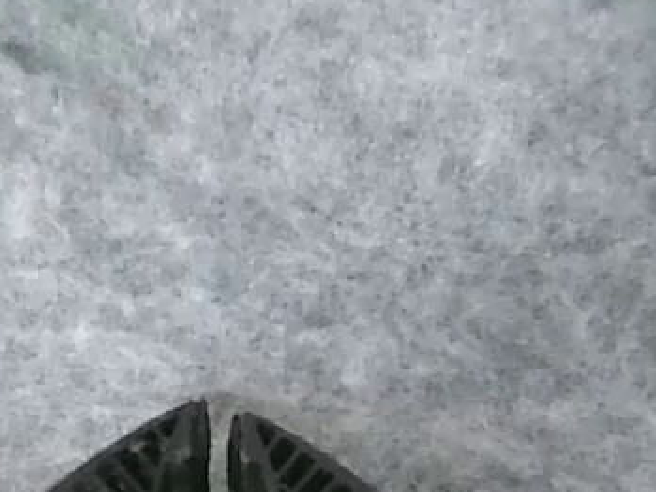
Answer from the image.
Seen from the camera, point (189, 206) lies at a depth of 13.4cm.
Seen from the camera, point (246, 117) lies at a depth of 13.6cm.
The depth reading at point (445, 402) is 13.3cm.
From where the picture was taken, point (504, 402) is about 13.4cm away.
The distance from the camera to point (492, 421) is 13.3cm.
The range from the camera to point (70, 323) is 13.0cm.
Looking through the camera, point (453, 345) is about 13.5cm away.
